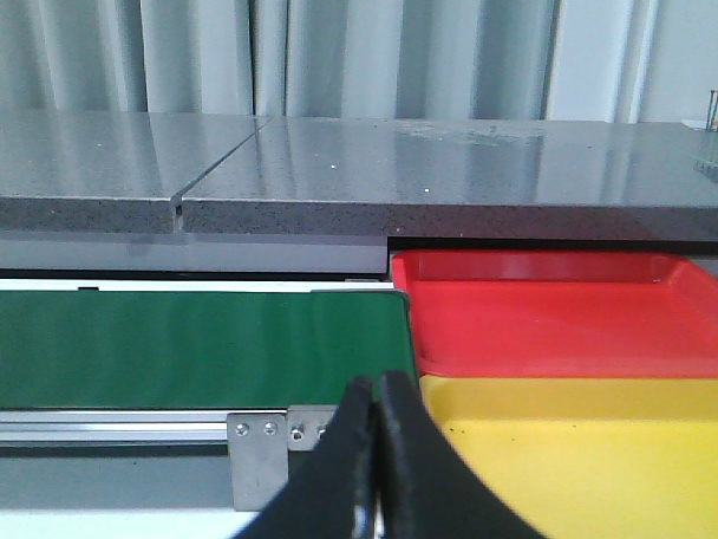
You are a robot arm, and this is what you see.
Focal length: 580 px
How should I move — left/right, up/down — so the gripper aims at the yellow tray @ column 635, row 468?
right: 16cm, down: 19cm
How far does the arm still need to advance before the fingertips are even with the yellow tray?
21cm
